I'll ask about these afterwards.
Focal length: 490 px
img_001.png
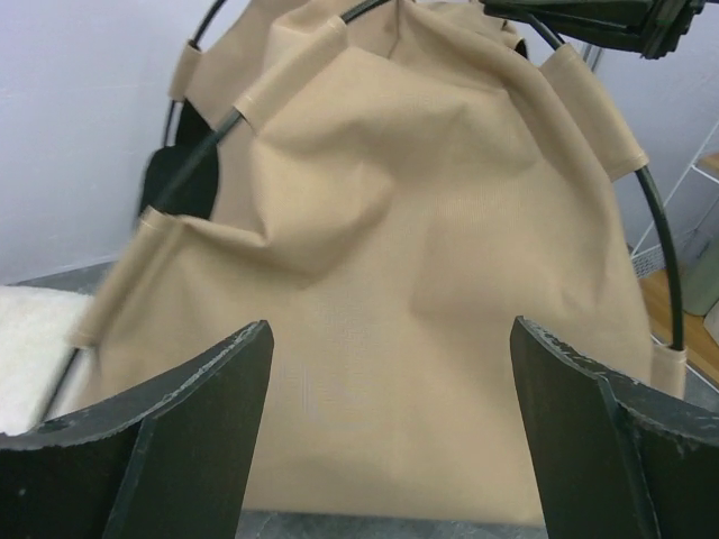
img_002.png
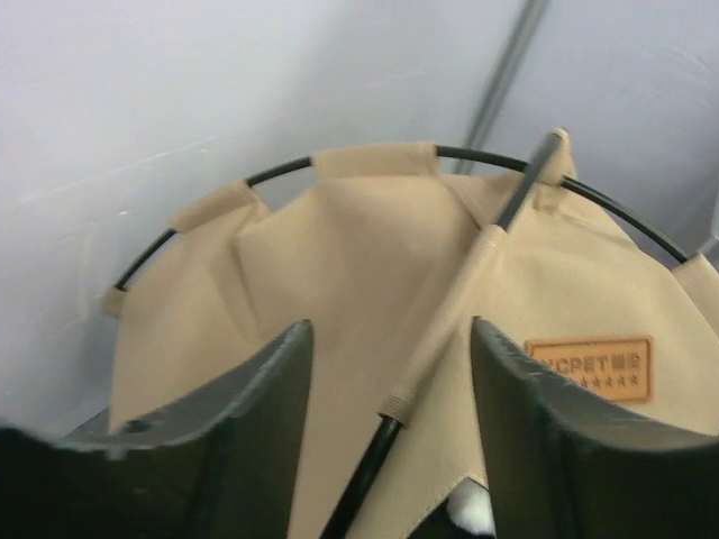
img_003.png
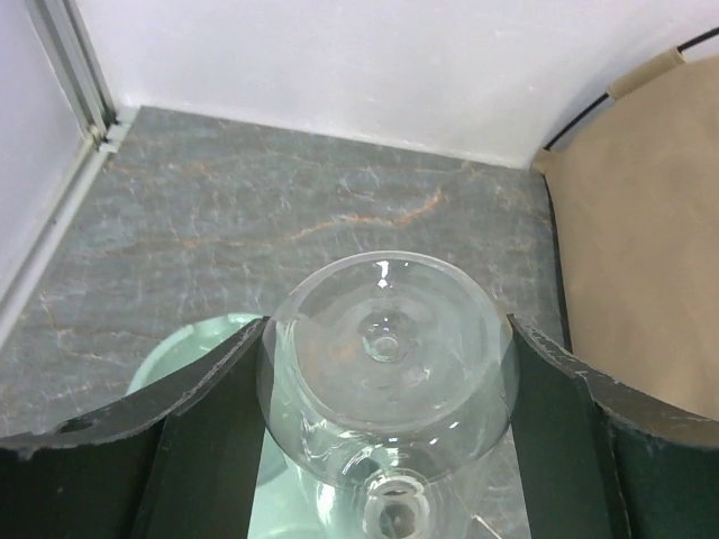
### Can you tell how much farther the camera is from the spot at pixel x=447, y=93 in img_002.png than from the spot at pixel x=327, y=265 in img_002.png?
The spot at pixel x=447, y=93 in img_002.png is 38.7 centimetres farther back.

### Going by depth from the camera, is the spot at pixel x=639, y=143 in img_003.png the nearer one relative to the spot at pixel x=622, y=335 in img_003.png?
No

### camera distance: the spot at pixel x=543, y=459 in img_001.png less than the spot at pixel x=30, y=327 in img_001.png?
Yes

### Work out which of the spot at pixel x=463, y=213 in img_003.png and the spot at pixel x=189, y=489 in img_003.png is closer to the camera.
Should be the spot at pixel x=189, y=489 in img_003.png.

